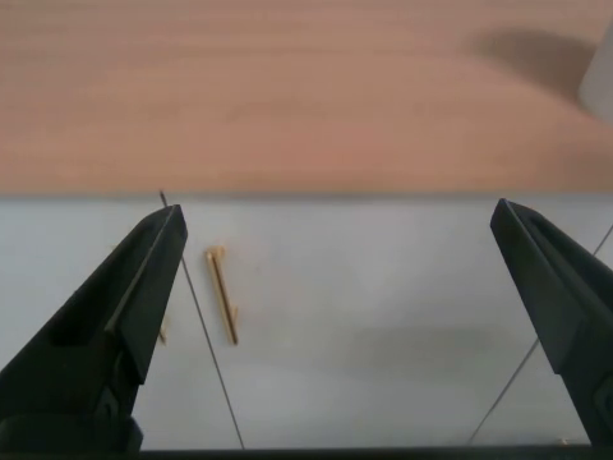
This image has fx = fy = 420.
point (208, 266) camera depth (inches)	14.6
point (262, 295) range from camera (inches)	16.0
point-to-point distance point (208, 266)–point (381, 262) (inches)	6.0
distance from camera to point (603, 164) (inches)	12.0
point (243, 354) depth (from camera) (inches)	19.6
camera-to-point (381, 262) distance (inches)	14.4
